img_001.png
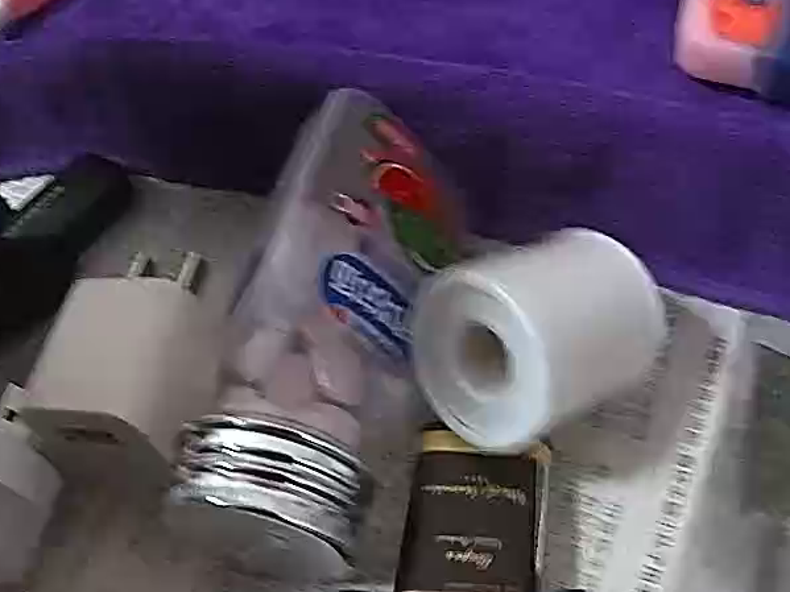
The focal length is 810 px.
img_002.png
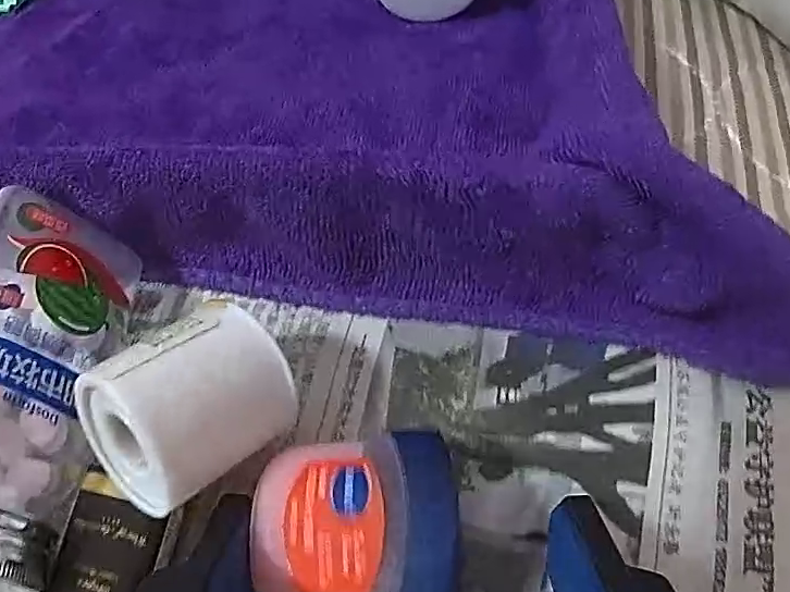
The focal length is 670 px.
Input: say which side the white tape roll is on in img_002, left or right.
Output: Left.
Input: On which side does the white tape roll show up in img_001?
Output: Right.
